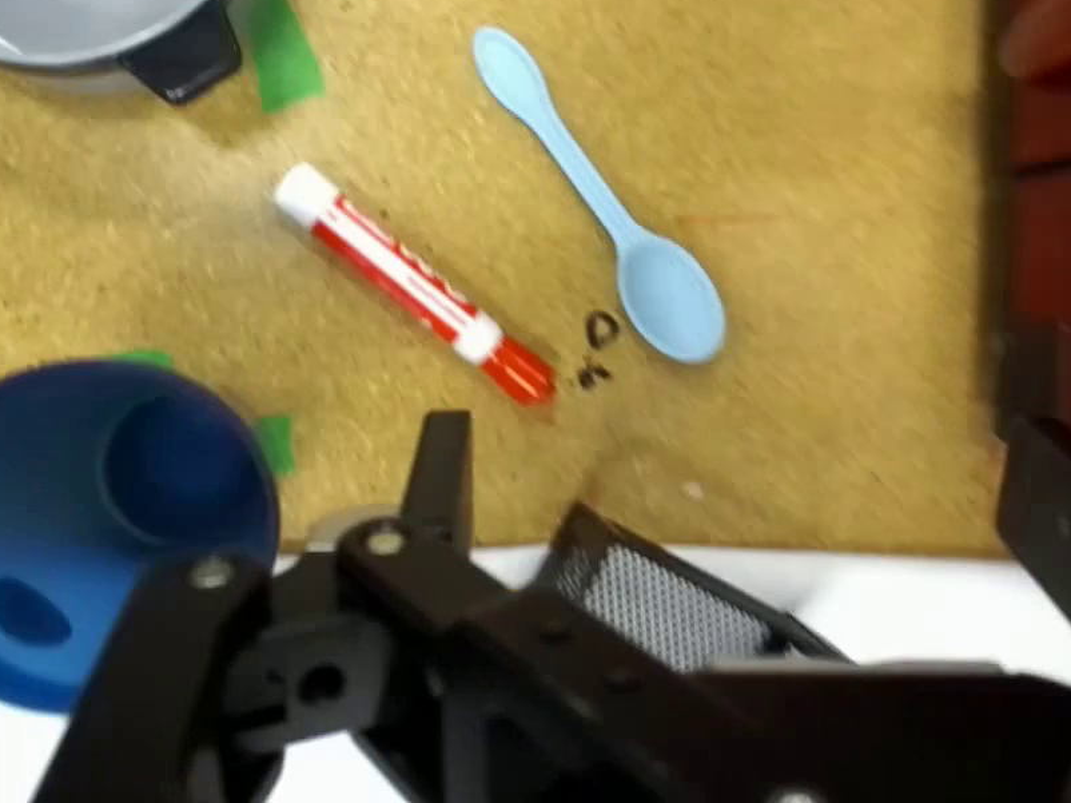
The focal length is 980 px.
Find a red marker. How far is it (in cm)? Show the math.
Position in the image: (414, 289)
Edge pixels: (283, 176), (548, 400)
Size in the image = √((548 − 283)² + (400 − 176)²) = 347 px
Physical size ≈ 12.4 cm
Distance from the camera = focal length × physical size ÷ size in the image = 980 × 12.4 ÷ 347 = 35.0 cm
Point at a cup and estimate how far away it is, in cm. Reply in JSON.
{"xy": [87, 509], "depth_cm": 32.2}
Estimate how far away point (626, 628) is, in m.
0.32
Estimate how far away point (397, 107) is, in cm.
35.5
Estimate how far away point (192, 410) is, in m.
0.34
